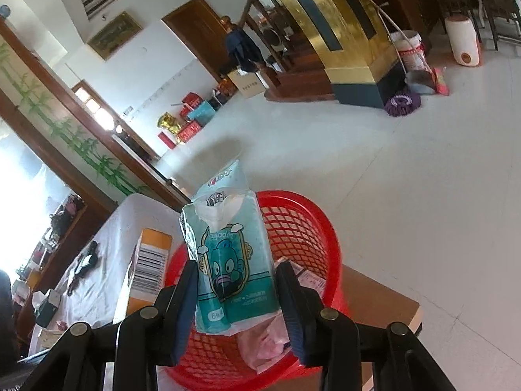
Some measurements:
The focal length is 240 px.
From this view, does the teal packet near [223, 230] appear narrower than 2.3 inches?
[a] Yes [b] No
Answer:
[a] Yes
in terms of distance from the camera, is the red basket near [212, 368] farther or closer than the teal packet?
[a] closer [b] farther
Answer:
[b] farther
In the photo, compared with the teal packet, is the red basket near [212, 368] down or up?
[a] up [b] down
Answer:
[b] down
